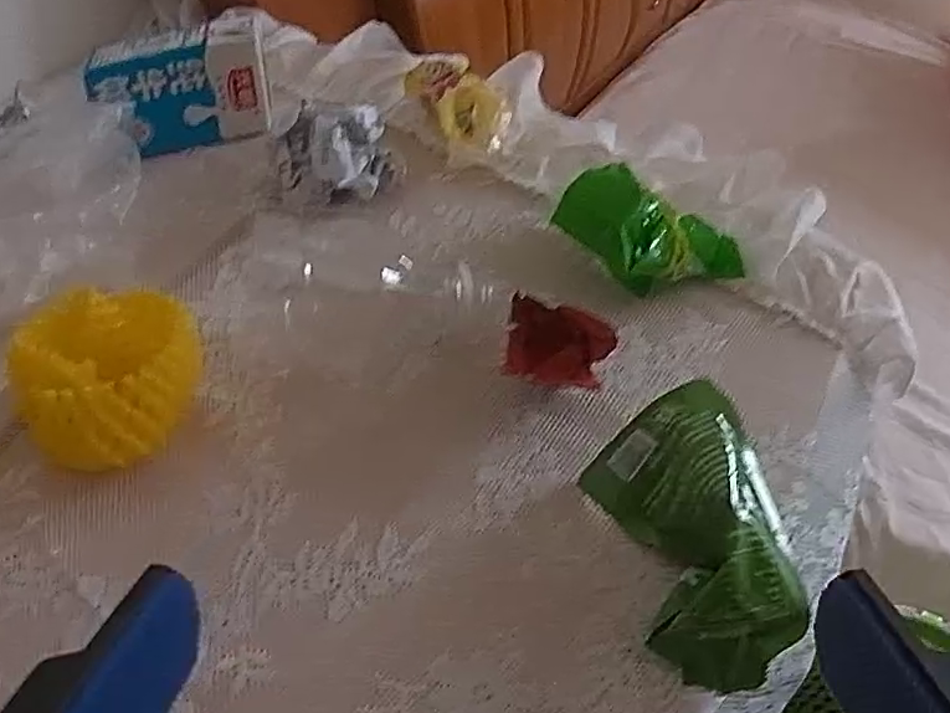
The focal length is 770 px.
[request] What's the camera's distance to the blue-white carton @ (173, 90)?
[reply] around 0.385 meters
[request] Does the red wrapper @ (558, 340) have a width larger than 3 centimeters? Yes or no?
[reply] yes
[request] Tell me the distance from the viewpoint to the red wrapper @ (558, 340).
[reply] around 0.311 meters
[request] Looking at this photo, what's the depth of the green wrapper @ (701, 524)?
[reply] around 0.256 meters
